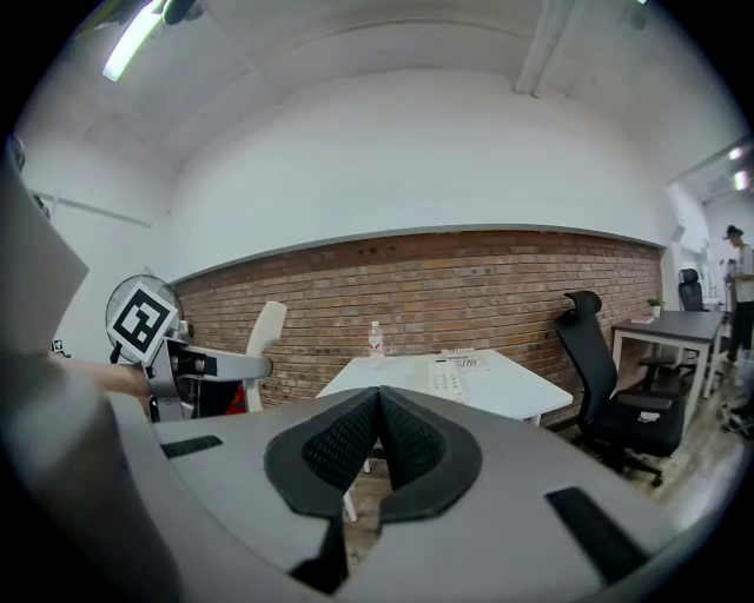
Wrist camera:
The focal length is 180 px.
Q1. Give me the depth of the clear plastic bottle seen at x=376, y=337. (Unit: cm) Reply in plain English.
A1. The estimated depth of the clear plastic bottle seen at x=376, y=337 from the camera is 79.1 cm.

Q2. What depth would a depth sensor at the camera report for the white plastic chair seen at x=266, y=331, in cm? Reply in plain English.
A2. The white plastic chair seen at x=266, y=331 lies at roughly 20.7 cm from the camera.

